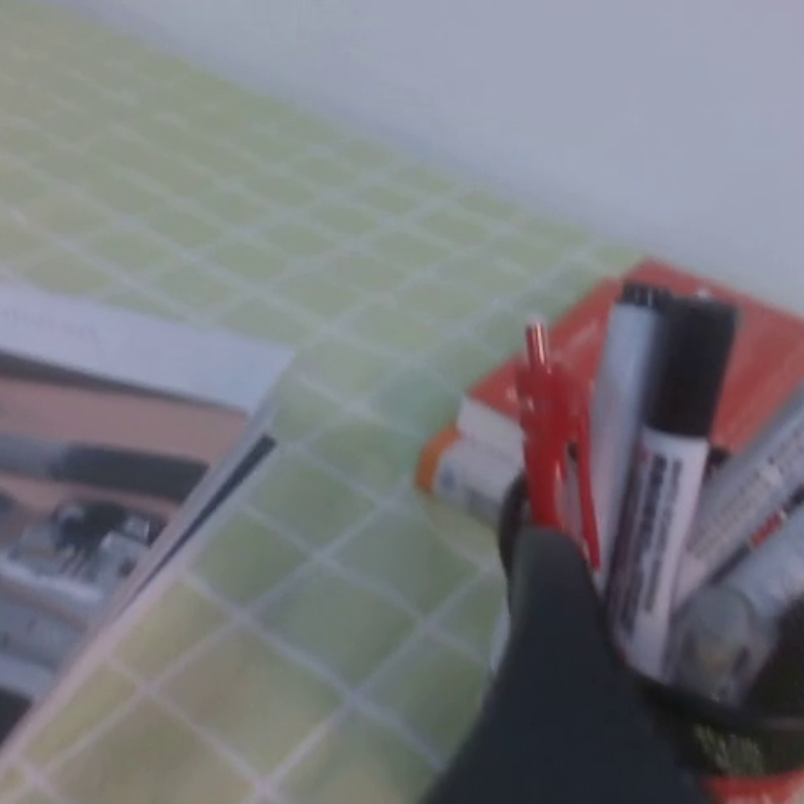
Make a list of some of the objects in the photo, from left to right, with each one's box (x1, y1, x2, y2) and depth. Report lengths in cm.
red pen: [516, 320, 600, 570]; 24.1 cm
white marker: [590, 281, 672, 591]; 24.6 cm
white marker: [608, 298, 735, 678]; 23.9 cm

